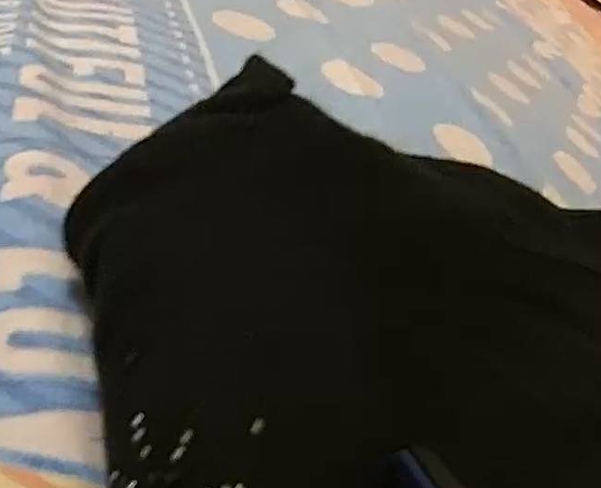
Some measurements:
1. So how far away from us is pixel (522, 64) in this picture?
It's 15.8 in away.
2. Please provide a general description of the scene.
A black piece of fabric, with small shiny specks near its lower left, lies across a light blue and white patterned fabric. The patterned fabric shows pale oval spots and large lettering along the left side. A small part of a dark object with a blue area is visible at the bottom edge.
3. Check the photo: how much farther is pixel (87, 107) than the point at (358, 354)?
About 2.1 in.
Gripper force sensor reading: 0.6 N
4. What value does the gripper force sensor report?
The gripper force sensor reports 0.6 N.
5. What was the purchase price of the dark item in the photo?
The purchase price of the dark item cannot be determined from the photo.
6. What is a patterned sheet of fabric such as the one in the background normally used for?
Covering a bed
